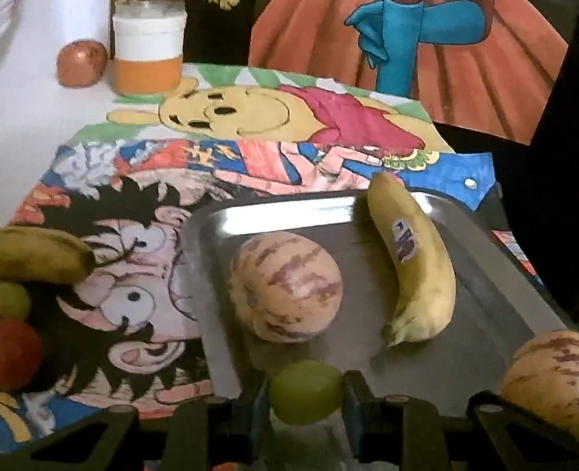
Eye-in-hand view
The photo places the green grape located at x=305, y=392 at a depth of 14 cm.
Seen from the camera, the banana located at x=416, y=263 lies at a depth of 22 cm.
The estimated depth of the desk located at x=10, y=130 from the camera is 36 cm.
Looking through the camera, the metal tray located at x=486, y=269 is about 27 cm away.
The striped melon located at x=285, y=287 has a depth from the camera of 18 cm.
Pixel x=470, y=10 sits 66 cm from the camera.
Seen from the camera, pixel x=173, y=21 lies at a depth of 42 cm.
